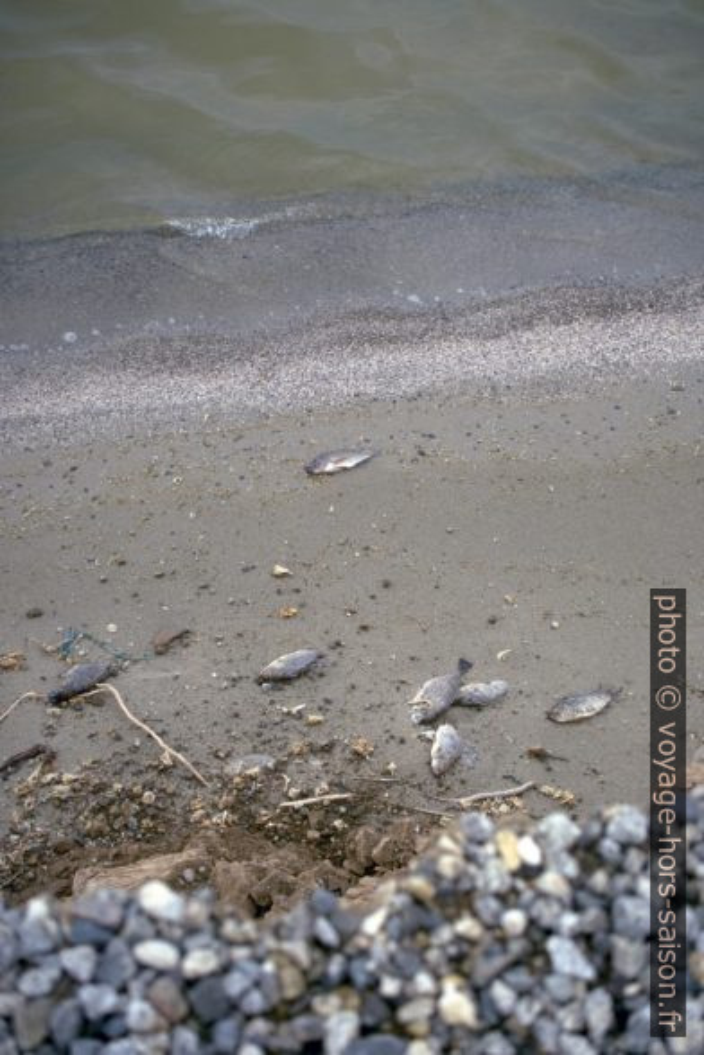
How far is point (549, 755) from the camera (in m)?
3.590
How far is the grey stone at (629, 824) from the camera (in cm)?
238.3
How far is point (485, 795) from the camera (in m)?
3.467
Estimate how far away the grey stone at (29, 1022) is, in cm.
218.4
